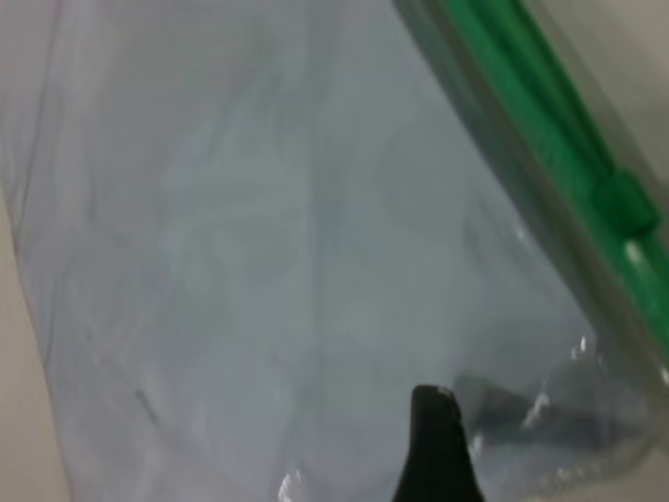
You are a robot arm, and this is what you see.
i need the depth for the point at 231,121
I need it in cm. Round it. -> Looks like 22 centimetres.
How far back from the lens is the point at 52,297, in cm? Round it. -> Estimated at 29 centimetres.
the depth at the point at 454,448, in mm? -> 100 millimetres from the camera.
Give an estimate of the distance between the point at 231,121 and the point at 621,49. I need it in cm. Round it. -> 12 centimetres
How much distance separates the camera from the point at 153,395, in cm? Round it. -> Looks like 24 centimetres.
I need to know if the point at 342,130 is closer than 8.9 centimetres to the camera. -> no
